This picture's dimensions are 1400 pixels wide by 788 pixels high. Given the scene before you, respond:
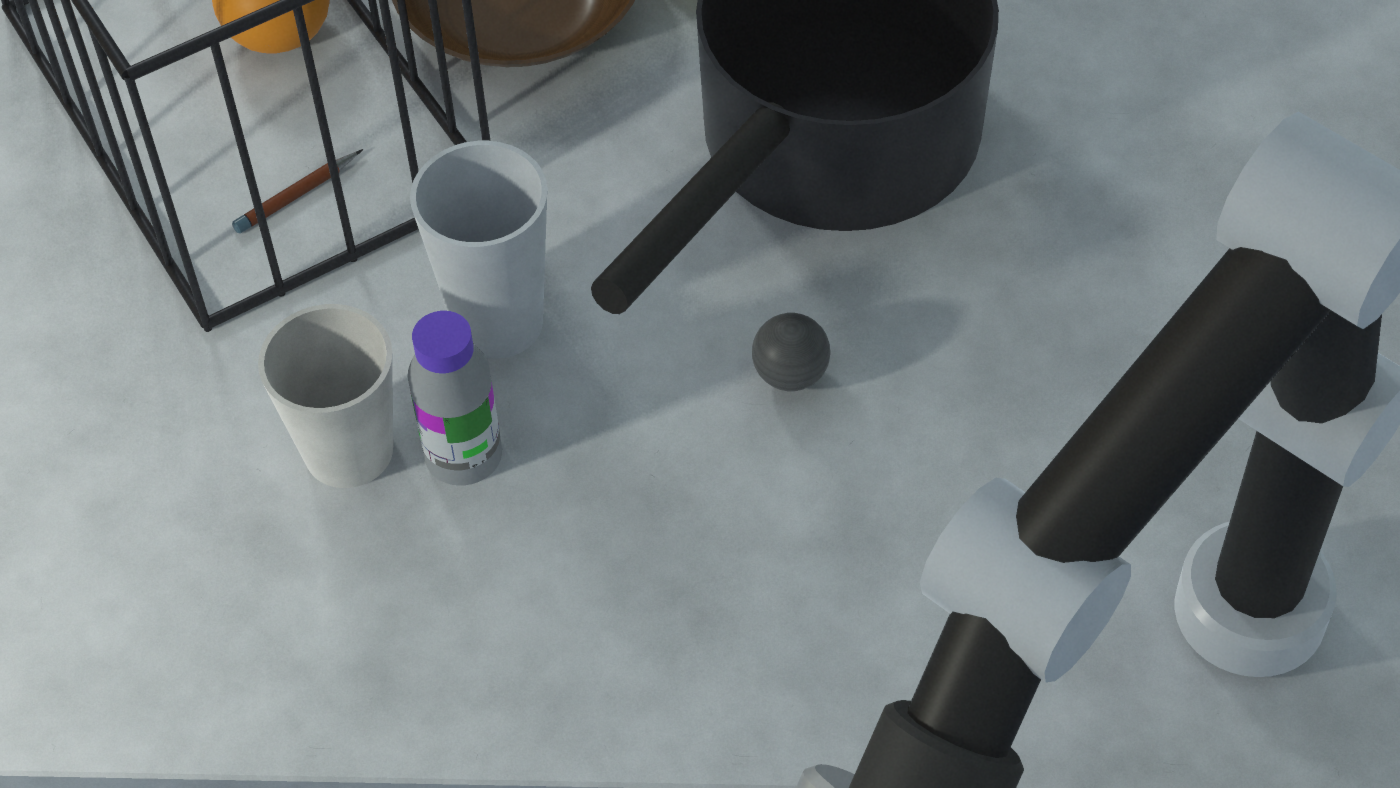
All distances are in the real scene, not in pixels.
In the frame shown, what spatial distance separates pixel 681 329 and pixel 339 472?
20.9 centimetres

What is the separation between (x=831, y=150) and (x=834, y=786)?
42.9cm

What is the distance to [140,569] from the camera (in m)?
1.284

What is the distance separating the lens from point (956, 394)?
1337 millimetres

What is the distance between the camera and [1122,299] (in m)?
1.371

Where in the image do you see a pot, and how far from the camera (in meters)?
(827, 82), 1.464 meters

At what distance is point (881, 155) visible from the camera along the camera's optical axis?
1.349 meters

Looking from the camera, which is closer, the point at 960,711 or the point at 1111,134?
the point at 960,711

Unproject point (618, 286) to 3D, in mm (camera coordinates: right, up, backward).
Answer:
(-41, 54, -1228)

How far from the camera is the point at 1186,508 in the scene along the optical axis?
129.2cm

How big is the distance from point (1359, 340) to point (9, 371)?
0.750 m

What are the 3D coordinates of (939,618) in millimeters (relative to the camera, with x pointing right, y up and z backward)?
(123, -116, -1257)

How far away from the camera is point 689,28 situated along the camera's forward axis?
1497 millimetres

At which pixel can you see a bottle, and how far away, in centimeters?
(453, 400), 124.7 centimeters

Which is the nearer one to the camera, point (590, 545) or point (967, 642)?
point (967, 642)

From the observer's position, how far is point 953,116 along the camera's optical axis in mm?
1354

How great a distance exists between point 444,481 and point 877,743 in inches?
15.21

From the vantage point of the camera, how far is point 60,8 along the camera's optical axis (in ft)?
4.981

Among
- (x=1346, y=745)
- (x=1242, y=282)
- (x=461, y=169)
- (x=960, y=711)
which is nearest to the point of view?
(x=1242, y=282)
